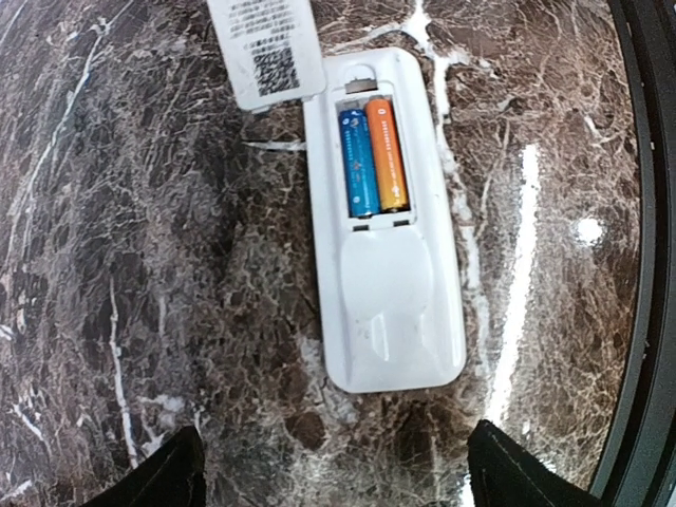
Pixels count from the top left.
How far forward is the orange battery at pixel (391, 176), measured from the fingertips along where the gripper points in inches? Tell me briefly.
About 2 inches.
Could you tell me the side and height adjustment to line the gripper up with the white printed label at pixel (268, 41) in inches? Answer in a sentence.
Correction is 1 inch to the left and 4 inches up.
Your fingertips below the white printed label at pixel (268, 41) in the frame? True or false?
True.
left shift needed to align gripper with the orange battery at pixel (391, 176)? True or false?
False
